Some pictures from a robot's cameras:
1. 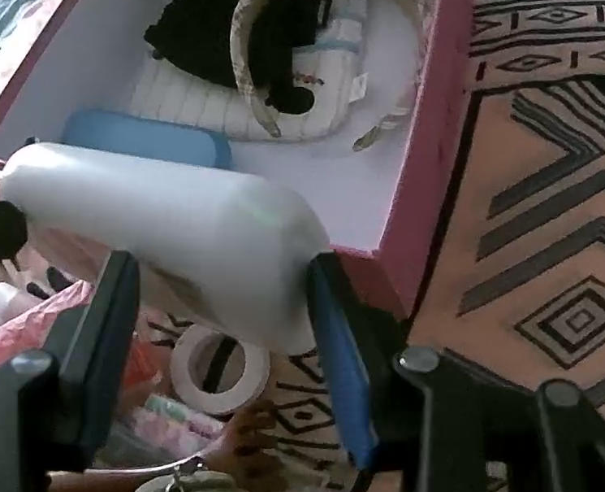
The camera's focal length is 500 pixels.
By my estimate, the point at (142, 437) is 0.255 metres from the camera.
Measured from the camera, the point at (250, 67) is 0.311 metres away.
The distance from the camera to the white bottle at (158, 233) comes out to 0.122 metres.
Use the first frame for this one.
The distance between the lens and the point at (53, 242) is 0.149 metres.
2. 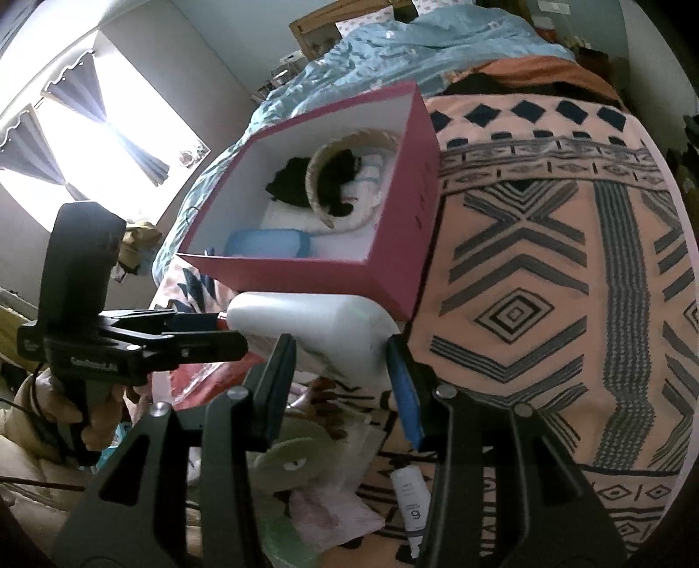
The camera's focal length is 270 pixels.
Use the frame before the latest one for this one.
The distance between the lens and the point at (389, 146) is 0.288 metres.
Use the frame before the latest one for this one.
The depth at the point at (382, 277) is 0.188 metres.
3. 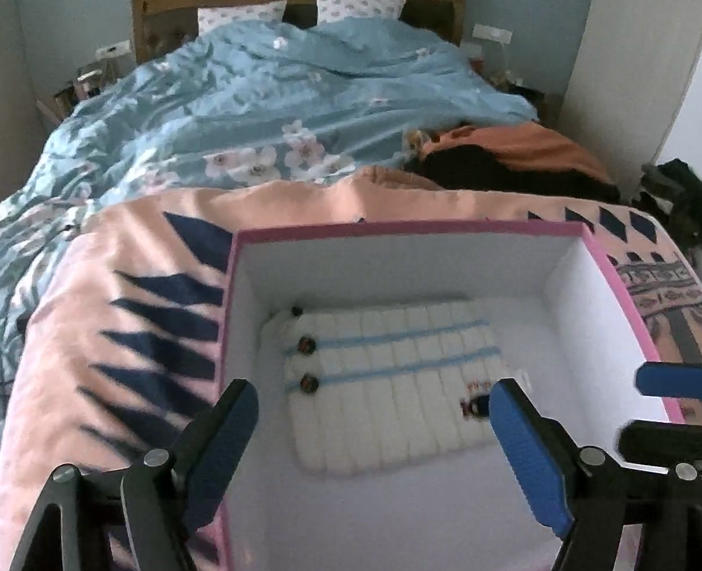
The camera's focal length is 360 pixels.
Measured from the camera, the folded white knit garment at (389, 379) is 0.271 metres away.
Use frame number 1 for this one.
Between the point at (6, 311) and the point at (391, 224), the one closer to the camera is the point at (391, 224).
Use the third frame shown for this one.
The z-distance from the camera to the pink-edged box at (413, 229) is 0.251 metres.
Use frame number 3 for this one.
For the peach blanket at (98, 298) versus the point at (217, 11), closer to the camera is the peach blanket at (98, 298).
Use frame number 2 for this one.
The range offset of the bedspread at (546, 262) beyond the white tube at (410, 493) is 0.042 metres.
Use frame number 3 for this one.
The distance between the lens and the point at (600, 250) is 0.237 metres.
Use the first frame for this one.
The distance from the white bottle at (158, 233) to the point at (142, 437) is 0.181 metres.
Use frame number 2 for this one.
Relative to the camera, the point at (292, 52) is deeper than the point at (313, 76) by 0.425 metres.
